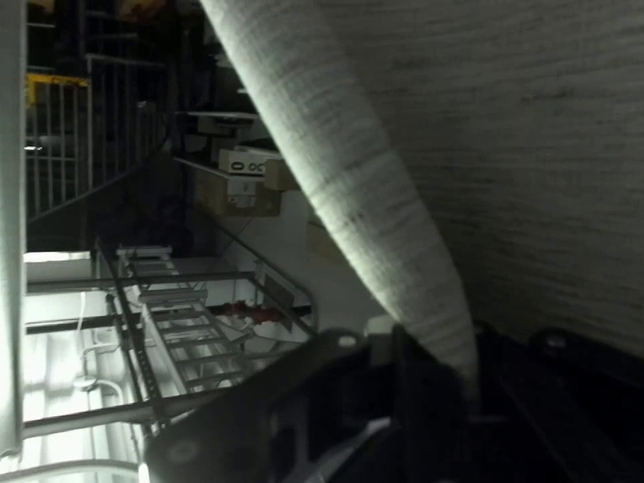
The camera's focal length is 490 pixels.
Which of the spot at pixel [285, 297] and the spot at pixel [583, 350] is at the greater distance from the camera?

the spot at pixel [285, 297]

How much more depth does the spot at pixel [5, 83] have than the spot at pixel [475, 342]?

93.0cm

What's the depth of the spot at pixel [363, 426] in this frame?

12.4cm

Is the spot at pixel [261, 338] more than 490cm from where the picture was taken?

no

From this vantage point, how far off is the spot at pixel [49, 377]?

343.8cm

